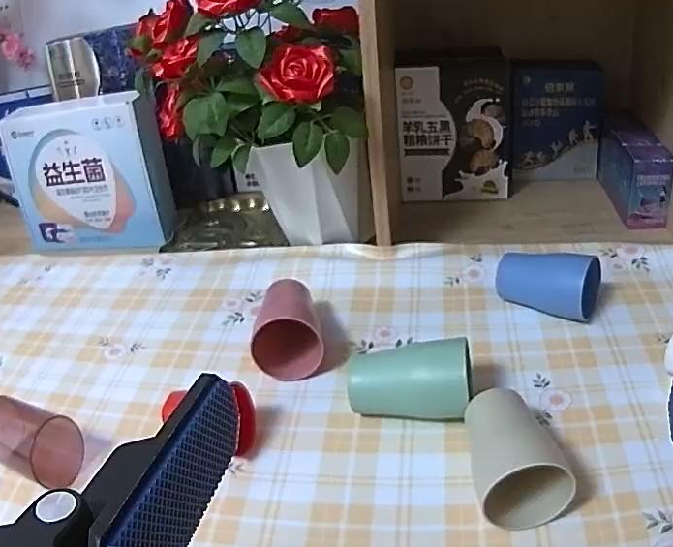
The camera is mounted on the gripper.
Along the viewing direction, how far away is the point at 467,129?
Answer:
88.3 cm
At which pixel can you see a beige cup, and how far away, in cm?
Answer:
519,460, 38.8 cm
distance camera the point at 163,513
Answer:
9.0 cm
